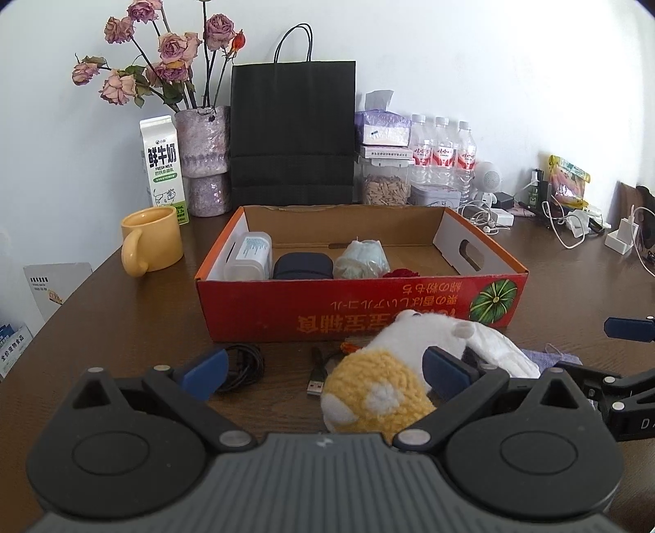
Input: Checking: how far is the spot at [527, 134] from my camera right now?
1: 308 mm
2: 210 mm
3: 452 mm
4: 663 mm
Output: 4: 663 mm
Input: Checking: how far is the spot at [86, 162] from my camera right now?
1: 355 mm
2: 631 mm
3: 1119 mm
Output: 2: 631 mm
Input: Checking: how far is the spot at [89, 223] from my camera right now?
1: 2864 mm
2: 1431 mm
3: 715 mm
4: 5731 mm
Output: 3: 715 mm
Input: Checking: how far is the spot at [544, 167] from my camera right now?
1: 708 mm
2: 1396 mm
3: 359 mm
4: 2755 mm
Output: 1: 708 mm
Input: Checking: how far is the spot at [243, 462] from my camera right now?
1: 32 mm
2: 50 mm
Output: 2: 50 mm
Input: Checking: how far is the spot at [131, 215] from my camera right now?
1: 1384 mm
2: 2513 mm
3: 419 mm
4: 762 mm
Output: 3: 419 mm
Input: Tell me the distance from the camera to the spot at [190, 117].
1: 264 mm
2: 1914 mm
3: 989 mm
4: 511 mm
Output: 4: 511 mm
